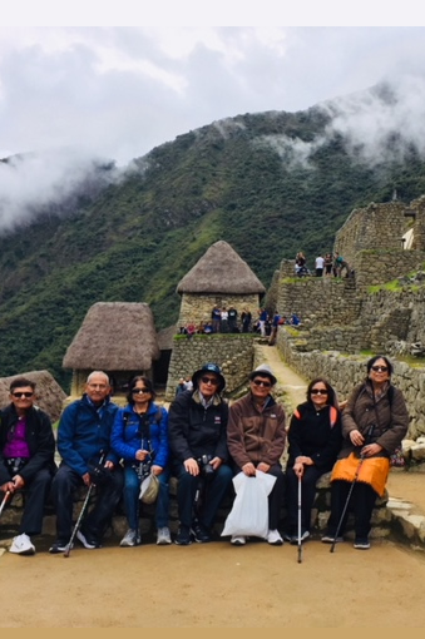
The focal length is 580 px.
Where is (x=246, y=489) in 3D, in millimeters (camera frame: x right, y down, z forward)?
(240, 1208, 4109)

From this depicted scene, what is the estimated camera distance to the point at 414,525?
4042 mm

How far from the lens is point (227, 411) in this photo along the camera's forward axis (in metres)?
4.53

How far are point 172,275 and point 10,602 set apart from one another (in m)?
38.6

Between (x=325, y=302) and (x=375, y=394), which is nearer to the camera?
(x=375, y=394)

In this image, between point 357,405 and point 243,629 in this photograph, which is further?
point 357,405

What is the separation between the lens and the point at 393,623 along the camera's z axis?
9.40ft

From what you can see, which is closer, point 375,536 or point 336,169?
point 375,536

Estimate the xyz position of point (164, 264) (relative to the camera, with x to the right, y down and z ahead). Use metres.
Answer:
(-3.68, -4.20, 44.52)

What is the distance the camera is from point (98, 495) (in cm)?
431

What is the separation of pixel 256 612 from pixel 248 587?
337 millimetres

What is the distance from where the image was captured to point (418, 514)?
176 inches

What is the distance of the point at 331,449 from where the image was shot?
4.46m

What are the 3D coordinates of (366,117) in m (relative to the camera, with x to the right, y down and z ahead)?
(14.84, -19.51, 56.58)

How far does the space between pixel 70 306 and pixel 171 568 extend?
44266 millimetres

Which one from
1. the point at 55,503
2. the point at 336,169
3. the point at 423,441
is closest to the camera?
the point at 55,503

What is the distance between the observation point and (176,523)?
445cm

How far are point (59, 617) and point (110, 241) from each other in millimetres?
54752

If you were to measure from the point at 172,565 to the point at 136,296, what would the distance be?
127ft

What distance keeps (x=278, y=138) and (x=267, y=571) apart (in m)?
57.7

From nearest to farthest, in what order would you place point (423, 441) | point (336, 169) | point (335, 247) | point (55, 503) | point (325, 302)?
point (55, 503)
point (423, 441)
point (325, 302)
point (335, 247)
point (336, 169)

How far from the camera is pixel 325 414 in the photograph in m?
4.53

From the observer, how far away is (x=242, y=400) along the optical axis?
4566mm
